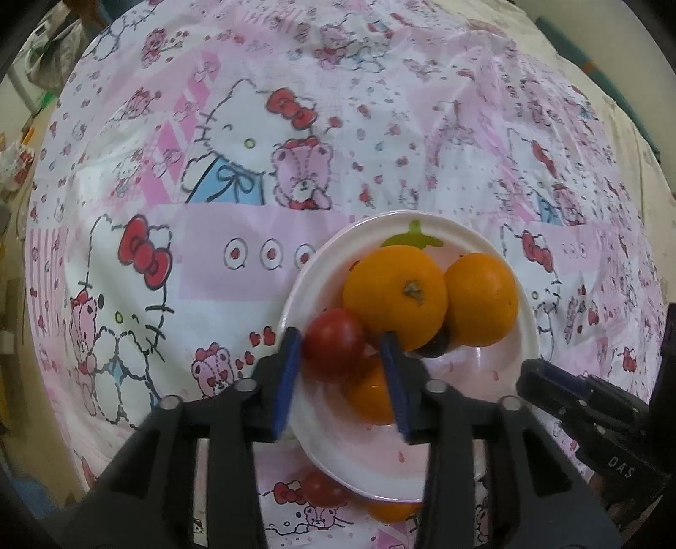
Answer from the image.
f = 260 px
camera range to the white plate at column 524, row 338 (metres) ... 0.169
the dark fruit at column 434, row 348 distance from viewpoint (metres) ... 0.158
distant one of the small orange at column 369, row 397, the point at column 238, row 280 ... point at column 238, row 280
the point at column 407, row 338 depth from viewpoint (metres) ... 0.129
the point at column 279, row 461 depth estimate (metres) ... 0.126
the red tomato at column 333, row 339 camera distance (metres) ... 0.121
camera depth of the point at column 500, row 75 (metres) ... 0.263
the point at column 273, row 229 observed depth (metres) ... 0.158
